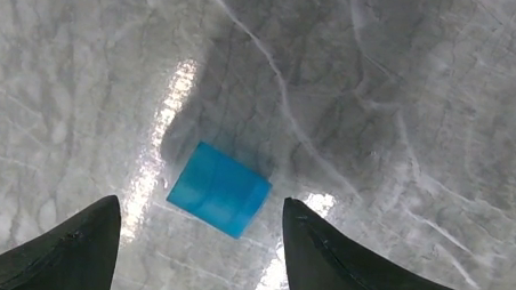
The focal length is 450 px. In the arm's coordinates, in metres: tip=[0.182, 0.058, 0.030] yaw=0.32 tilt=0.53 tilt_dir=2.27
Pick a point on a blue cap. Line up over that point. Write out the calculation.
Blue cap: pixel (218, 190)
Spot straight below the gripper: (207, 196)
Error right in the image ≈ 0.004 m
Error up in the image ≈ 0.003 m
Image right, in the arm's axes = (cos(yaw), sin(yaw)) = (cos(0.32), sin(0.32)) = (0.949, 0.315)
Image up, in the arm's axes = (-sin(yaw), cos(yaw)) = (-0.315, 0.949)
Move = error right * image right + error up * image up = 0.004 * (0.949, 0.315) + 0.003 * (-0.315, 0.949) = (0.003, 0.004) m
Target = tip + move = (0.182, 0.058) + (0.003, 0.004) = (0.185, 0.062) m
Length of the move = sqrt(0.003^2 + 0.004^2) = 0.005 m
Already lined up (within 0.02 m)? 0.005 < 0.02, so yes
